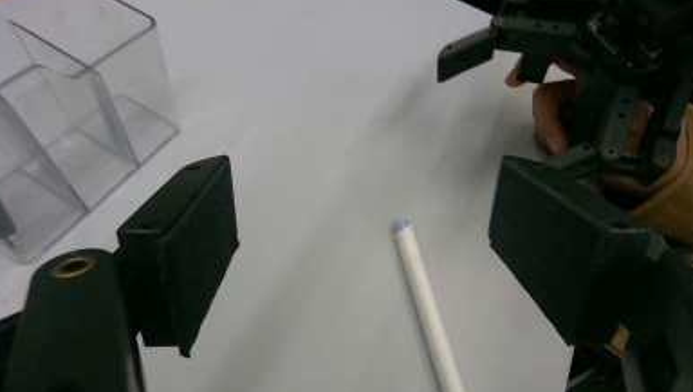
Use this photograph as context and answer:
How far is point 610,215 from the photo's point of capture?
0.252 feet

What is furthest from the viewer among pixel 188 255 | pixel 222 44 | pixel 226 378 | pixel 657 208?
pixel 222 44

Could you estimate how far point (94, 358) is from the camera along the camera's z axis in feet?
0.170

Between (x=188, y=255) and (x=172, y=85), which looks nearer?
(x=188, y=255)

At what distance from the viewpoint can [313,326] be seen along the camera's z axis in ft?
0.737

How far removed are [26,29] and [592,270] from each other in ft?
0.853

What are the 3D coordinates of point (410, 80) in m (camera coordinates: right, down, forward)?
(0.056, -0.102, 0.349)

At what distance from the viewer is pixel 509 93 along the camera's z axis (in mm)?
363

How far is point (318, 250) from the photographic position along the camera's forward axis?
0.820 feet

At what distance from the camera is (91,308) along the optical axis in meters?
0.060

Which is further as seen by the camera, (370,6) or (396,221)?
(370,6)

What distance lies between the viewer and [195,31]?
0.337 meters

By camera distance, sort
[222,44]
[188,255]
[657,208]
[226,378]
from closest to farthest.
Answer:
[188,255], [226,378], [657,208], [222,44]

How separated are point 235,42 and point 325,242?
0.202m

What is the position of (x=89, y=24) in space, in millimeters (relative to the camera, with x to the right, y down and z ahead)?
(-154, -102, 229)

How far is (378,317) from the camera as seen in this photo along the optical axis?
0.767ft

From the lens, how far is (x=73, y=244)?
0.737ft

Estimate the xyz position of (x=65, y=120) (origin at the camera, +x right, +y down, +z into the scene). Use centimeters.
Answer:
(-13.5, -3.6, 18.3)

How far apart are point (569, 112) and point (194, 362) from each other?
0.300 m

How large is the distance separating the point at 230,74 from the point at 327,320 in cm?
21.1

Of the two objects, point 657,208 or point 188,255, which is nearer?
point 188,255

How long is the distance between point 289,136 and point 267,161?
0.094 feet

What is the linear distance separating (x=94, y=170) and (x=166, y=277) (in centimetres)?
18.6
